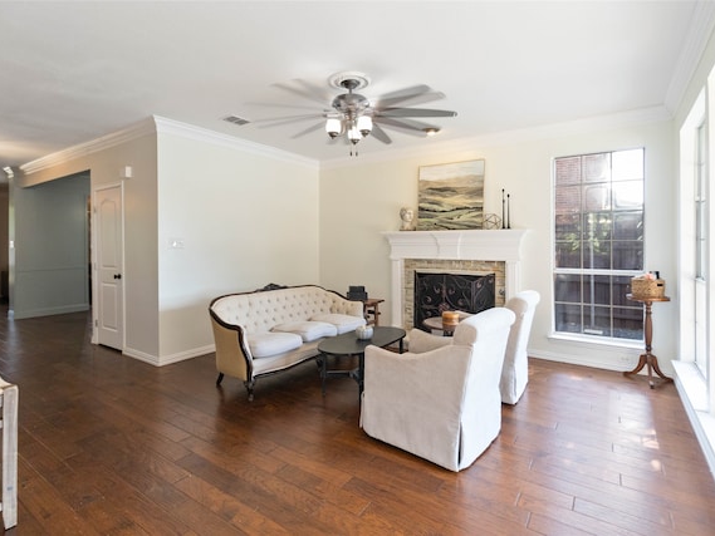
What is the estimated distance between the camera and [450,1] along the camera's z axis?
237cm

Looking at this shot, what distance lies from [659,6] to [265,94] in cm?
290

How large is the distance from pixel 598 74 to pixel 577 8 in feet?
3.75

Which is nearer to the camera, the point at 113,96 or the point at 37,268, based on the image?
the point at 113,96

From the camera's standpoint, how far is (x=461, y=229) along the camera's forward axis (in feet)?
17.4

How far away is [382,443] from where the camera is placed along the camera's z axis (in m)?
2.77

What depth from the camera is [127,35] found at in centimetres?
271

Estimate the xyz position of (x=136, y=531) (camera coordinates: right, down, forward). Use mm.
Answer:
(-1053, 1256, 1936)

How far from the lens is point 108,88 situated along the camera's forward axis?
357 cm

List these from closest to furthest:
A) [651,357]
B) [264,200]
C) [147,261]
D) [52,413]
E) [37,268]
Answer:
[52,413] < [651,357] < [147,261] < [264,200] < [37,268]

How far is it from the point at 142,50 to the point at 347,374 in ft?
10.7

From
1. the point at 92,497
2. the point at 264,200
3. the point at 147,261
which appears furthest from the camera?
the point at 264,200

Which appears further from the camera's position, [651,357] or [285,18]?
[651,357]

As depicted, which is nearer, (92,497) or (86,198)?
(92,497)

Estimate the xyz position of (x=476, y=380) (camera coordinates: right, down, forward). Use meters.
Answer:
(0.73, 0.69, 2.49)

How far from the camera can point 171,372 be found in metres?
4.36

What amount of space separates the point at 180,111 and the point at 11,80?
52.1 inches

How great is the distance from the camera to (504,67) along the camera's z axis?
320 centimetres

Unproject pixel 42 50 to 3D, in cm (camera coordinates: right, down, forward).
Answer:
(-225, -155, 290)

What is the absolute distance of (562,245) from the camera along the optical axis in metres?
4.79

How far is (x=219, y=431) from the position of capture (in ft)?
9.80

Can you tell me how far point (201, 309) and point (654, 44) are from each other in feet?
16.5

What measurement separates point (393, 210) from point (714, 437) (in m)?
4.24
